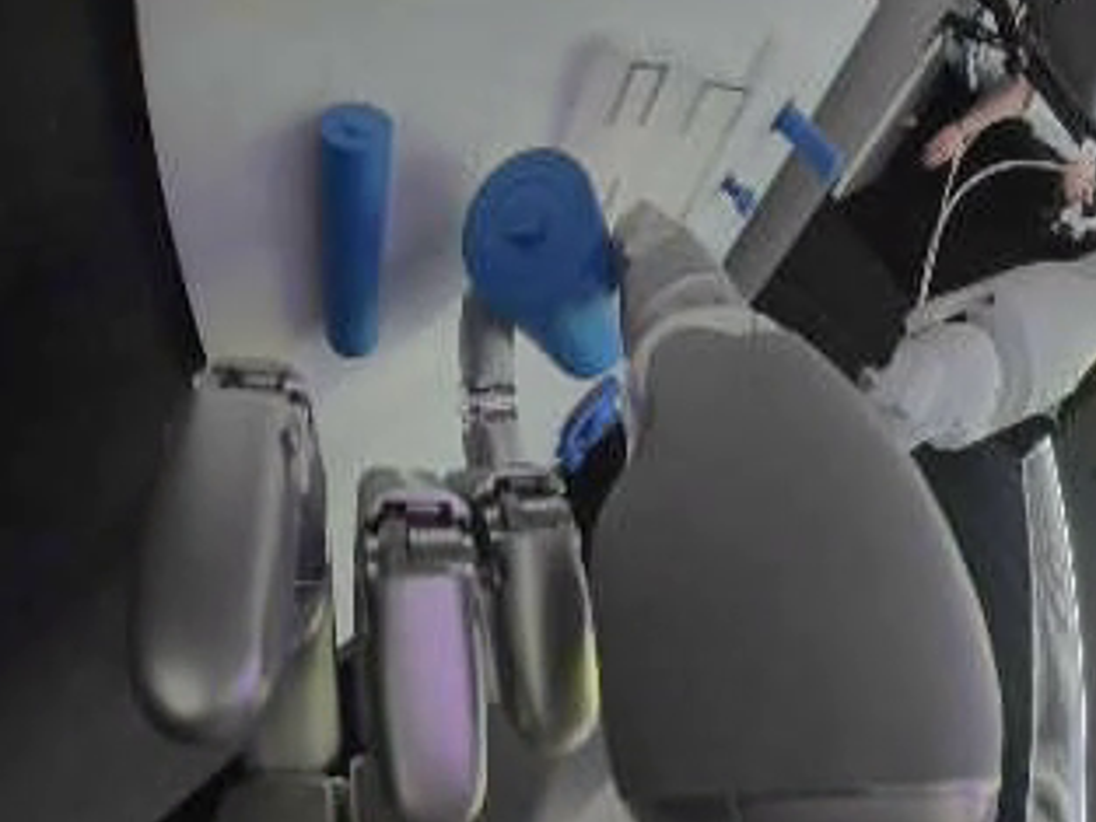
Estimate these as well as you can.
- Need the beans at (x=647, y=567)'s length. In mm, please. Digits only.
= not found
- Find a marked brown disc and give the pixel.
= not in frame
- Locate a blue rod and estimate the distance from the camera (mm).
= (x=355, y=229), 83 millimetres
